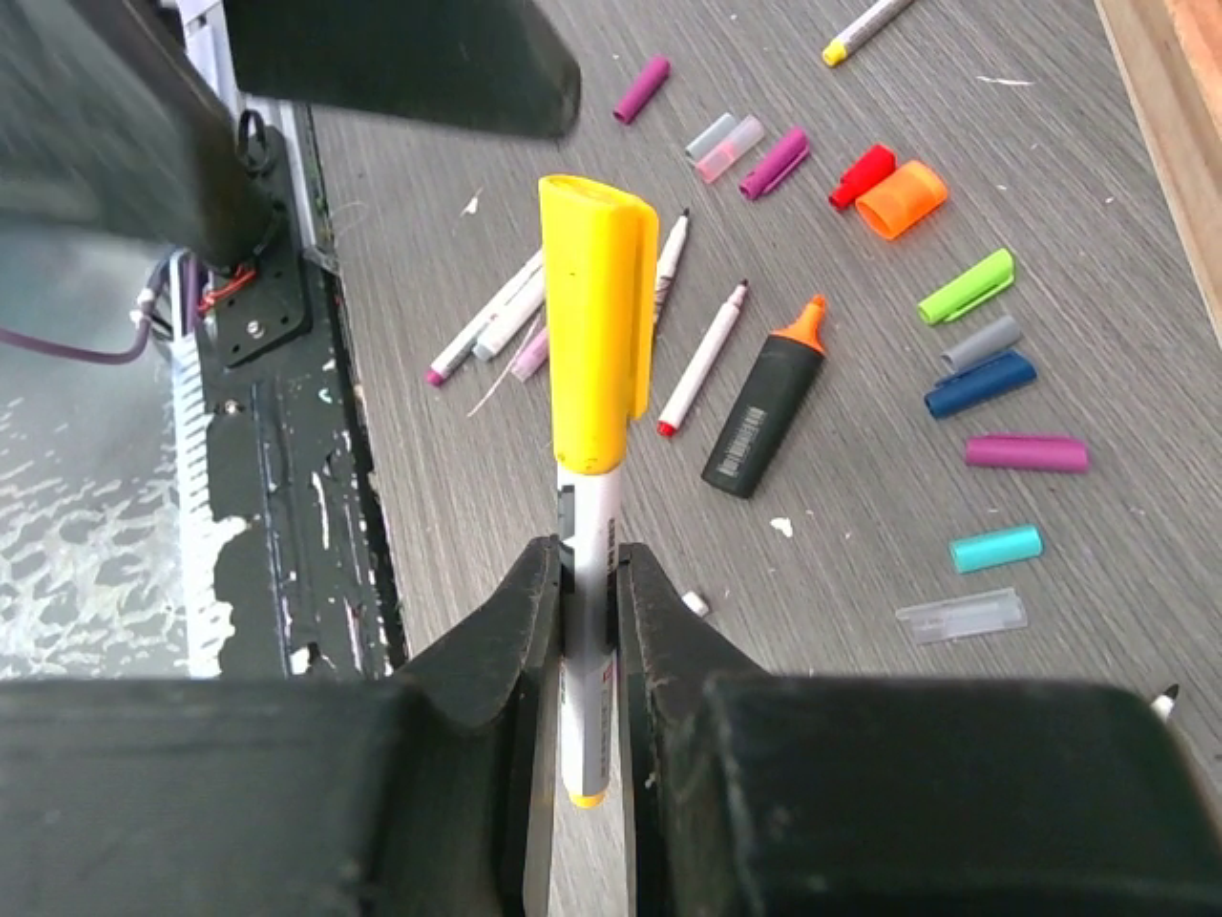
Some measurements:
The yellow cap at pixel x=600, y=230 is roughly 0.5 inches across.
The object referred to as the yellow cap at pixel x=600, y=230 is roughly 1.6 inches long.
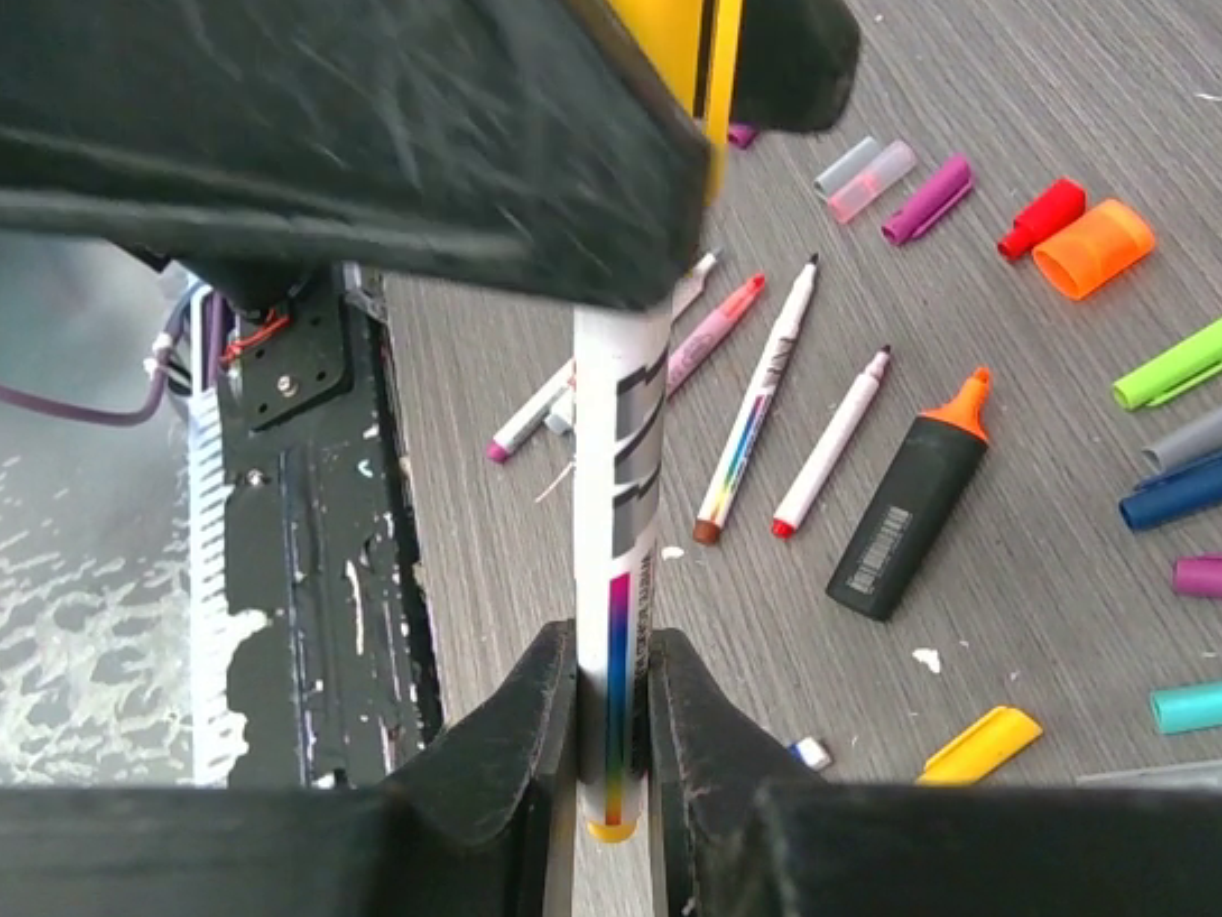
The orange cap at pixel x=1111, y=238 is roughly 1.0 inches across.
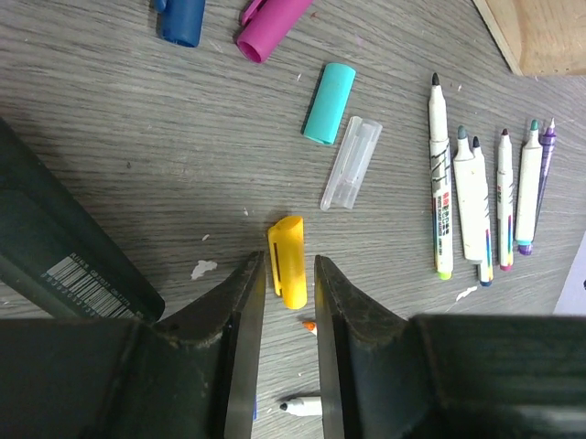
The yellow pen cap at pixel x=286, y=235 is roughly 0.5 inches across.
